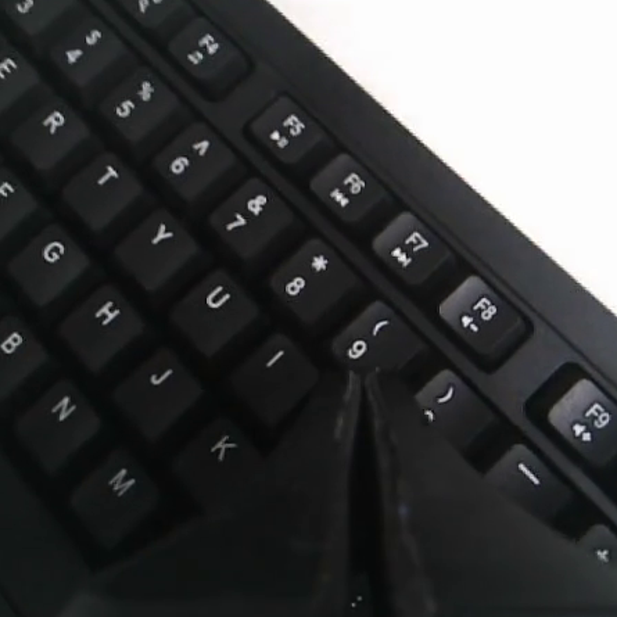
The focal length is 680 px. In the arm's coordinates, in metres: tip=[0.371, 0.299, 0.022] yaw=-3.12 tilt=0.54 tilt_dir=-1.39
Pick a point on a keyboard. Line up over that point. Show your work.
Keyboard: pixel (174, 222)
Where the gripper would land: (365, 448)
Gap right in the picture ≈ -0.042 m
Gap up in the picture ≈ 0.047 m
Picture right, in the arm's axes = (cos(yaw), sin(yaw)) = (cos(-3.12), sin(-3.12)) = (-1.000, -0.022)
Picture up, in the arm's axes = (-sin(yaw), cos(yaw)) = (0.022, -1.000)
Move = gap right × picture right + gap up × picture up = -0.042 × (-1.000, -0.022) + 0.047 × (0.022, -1.000) = (0.043, -0.046) m
New position = tip + move = (0.371, 0.299) + (0.043, -0.046) = (0.414, 0.253) m
Length of the move = √(0.043² + (-0.046)²) = 0.063 m
Lined up before the move (within 0.02 m)? 0.063 ≥ 0.02, so no
